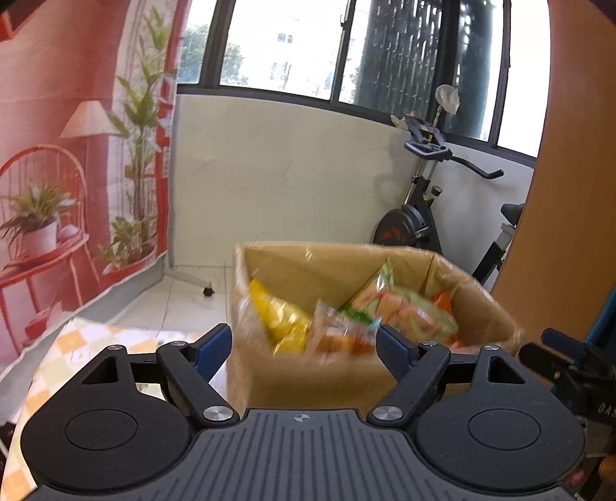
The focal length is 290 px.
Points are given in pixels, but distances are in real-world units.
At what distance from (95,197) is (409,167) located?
1.71 metres

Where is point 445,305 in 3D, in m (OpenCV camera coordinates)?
(0.177, 0.055, 0.334)

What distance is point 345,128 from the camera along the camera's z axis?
1514 millimetres

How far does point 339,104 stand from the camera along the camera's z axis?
1540mm

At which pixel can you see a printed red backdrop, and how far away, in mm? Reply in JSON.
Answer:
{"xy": [69, 153], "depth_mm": 632}

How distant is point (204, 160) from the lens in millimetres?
1402

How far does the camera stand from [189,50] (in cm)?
122.2

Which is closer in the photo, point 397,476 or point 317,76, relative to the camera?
point 397,476

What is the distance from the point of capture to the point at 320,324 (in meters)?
0.25

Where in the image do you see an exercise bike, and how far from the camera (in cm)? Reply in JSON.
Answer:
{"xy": [427, 208], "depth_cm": 132.0}

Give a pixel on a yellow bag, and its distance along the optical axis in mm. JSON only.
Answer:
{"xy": [277, 312], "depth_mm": 284}

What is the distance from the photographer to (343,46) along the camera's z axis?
4.573 feet

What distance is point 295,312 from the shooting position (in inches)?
11.45

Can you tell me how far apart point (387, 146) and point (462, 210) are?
23.60 inches

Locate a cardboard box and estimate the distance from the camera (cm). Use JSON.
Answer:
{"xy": [308, 265], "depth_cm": 35.8}

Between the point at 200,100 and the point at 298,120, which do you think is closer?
the point at 200,100

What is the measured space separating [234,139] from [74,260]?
100.0 cm

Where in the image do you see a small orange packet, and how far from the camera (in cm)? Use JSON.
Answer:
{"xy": [339, 335], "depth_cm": 24.1}

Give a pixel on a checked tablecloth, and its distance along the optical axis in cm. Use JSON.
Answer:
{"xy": [89, 339], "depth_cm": 38.4}

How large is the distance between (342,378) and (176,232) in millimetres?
1579

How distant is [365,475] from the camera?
0.04m

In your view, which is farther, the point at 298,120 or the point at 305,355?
the point at 298,120

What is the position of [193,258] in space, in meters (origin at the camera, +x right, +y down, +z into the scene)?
(-0.676, -0.021, 1.625)
